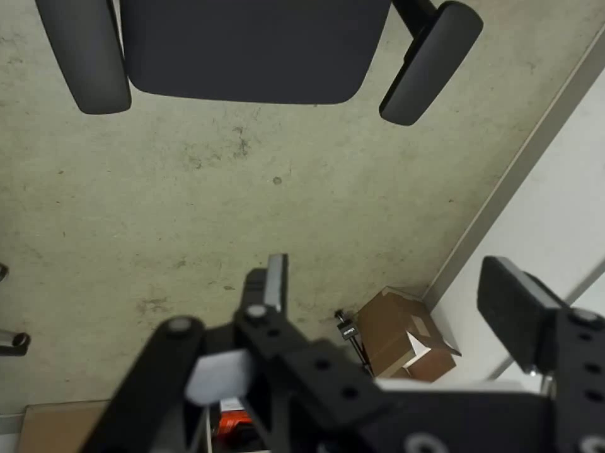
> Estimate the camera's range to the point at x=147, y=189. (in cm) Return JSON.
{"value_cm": 160.3}
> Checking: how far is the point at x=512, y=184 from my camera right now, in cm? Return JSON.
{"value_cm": 194.5}
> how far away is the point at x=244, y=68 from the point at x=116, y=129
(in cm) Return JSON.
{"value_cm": 68.6}
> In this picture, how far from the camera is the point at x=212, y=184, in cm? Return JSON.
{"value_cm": 165.1}
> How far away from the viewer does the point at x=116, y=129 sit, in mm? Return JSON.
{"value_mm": 1416}
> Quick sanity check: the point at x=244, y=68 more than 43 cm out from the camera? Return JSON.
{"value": true}
